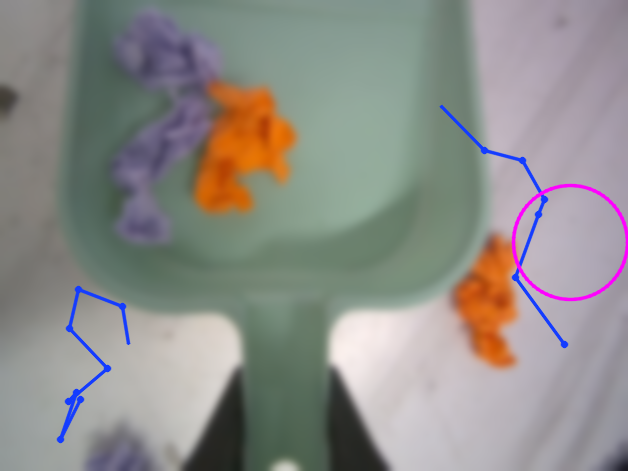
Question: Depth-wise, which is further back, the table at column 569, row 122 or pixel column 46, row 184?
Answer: table at column 569, row 122

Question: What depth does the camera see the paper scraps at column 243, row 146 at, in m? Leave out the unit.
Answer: 0.09

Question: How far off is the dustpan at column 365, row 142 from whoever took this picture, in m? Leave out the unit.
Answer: 0.12

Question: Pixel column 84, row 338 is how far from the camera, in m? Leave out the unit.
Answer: 0.16

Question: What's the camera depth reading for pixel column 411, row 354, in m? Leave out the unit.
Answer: 0.20

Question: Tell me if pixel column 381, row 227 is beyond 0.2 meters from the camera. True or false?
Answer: false

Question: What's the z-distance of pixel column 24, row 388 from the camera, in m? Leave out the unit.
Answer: 0.15

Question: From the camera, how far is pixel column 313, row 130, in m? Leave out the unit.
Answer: 0.11

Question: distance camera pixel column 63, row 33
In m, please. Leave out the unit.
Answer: 0.15

